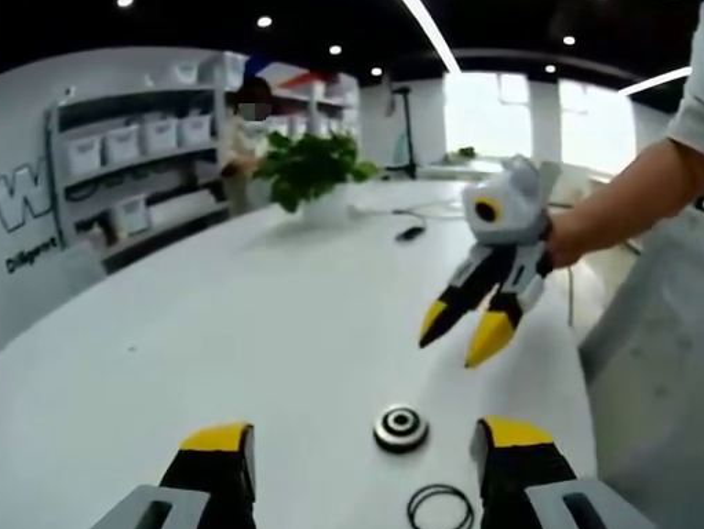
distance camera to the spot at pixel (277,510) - 15.0 centimetres
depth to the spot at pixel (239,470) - 6.4 centimetres
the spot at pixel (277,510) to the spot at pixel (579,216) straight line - 39.6 centimetres
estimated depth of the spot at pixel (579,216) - 24.9 centimetres
